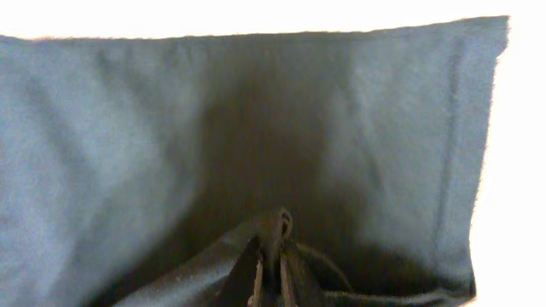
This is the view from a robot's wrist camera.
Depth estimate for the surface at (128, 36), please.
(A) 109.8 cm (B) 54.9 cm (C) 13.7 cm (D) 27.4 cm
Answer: (C) 13.7 cm
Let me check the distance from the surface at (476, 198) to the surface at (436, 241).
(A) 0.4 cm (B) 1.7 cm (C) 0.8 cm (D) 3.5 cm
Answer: (D) 3.5 cm
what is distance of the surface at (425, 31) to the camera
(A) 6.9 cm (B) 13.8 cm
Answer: (B) 13.8 cm
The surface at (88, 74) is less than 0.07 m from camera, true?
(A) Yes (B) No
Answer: (B) No
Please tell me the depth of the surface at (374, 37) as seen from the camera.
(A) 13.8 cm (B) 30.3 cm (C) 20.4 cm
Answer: (A) 13.8 cm
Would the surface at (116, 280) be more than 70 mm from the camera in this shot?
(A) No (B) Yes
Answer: (B) Yes
